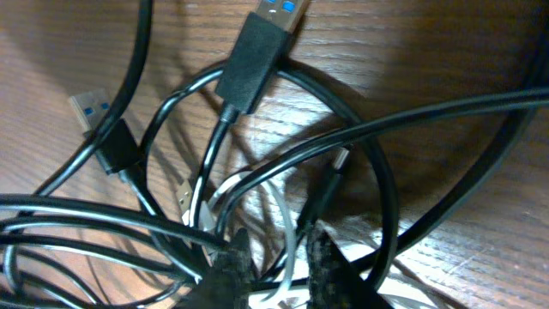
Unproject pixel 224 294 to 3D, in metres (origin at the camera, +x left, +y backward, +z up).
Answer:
(0.011, -0.062, -0.032)

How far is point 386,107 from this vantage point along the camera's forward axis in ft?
0.265

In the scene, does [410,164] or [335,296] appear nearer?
[335,296]

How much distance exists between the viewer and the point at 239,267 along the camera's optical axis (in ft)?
0.246

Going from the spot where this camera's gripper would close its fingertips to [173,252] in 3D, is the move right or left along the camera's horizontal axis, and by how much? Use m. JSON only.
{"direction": "left", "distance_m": 0.037}

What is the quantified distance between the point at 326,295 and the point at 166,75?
0.097 meters

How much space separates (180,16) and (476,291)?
135 mm

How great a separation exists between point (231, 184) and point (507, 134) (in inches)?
3.53

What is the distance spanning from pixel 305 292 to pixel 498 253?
6.2 centimetres

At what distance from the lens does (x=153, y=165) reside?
0.135 m

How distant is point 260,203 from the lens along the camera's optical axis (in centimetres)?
11.4

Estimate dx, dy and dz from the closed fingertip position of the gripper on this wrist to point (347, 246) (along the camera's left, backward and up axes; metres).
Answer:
(-0.028, -0.008, 0.000)

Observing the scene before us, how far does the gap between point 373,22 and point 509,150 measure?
4.8 centimetres

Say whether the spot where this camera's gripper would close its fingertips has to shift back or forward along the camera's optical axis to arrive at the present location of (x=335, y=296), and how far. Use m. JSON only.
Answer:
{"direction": "back", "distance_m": 0.035}

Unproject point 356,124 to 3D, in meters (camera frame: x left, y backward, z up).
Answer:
(-0.025, -0.082, 0.009)

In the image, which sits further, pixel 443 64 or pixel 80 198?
pixel 80 198

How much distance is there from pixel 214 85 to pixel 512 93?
0.089m

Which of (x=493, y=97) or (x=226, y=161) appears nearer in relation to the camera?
(x=493, y=97)

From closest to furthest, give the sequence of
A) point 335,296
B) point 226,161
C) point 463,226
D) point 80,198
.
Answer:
point 335,296
point 463,226
point 226,161
point 80,198

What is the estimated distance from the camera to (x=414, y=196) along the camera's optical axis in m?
0.086

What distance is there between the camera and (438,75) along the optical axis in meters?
0.072

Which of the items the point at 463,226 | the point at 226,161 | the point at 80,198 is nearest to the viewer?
the point at 463,226

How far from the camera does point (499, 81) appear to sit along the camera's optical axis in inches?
2.66

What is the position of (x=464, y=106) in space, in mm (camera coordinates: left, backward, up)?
(-48, -69, 12)

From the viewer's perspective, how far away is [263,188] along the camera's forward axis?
0.110 metres

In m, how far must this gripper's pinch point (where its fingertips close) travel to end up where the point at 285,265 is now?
0.016

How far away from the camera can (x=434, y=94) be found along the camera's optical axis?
2.92 inches
